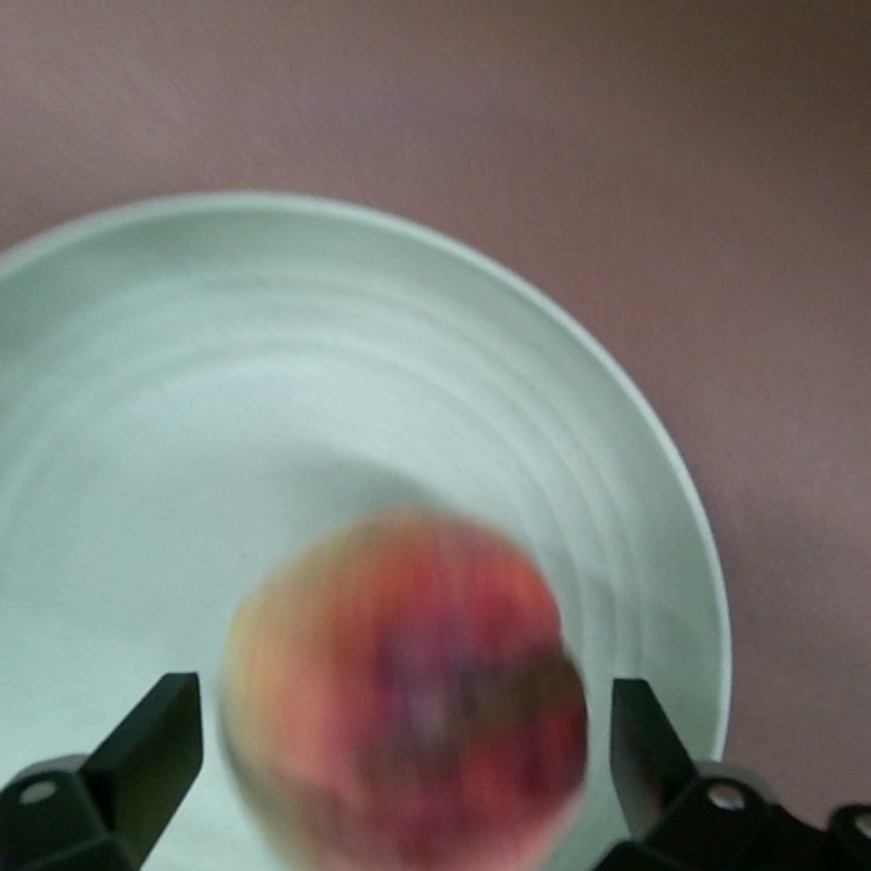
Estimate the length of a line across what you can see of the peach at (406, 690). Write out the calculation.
Real size: about 7.7 cm
Edge pixels: (222, 690), (581, 690)
Apparent size = 581 - 222 = 359 px
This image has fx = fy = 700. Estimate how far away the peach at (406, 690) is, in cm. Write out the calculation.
Distance = focal length * real size / apparent size = 700 * 7.7 / 359 = 15.0 cm
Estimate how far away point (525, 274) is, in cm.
18.4
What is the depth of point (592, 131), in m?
0.180
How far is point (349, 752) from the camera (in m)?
0.135
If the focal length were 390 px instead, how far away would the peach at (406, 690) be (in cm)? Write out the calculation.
Distance = focal length * real size / apparent size = 390 * 7.7 / 359 = 8.4 cm
